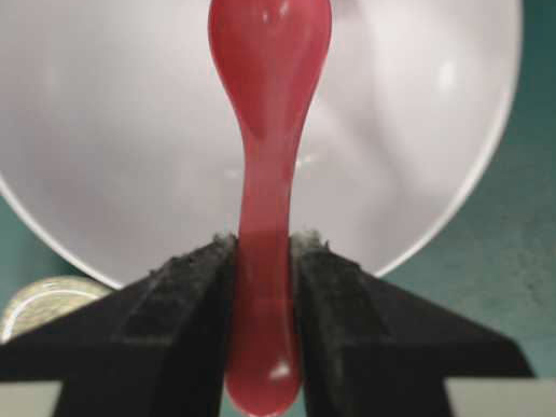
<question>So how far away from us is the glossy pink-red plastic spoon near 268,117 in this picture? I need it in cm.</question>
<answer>Roughly 17.1 cm.</answer>
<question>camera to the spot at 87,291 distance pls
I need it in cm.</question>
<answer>Roughly 26.3 cm.</answer>
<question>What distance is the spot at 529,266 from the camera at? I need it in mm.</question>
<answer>Roughly 267 mm.</answer>
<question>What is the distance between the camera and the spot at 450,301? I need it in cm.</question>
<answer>Roughly 27.7 cm.</answer>
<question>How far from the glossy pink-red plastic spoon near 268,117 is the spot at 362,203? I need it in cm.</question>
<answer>Roughly 5.8 cm.</answer>
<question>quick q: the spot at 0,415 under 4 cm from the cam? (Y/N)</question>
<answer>N.</answer>
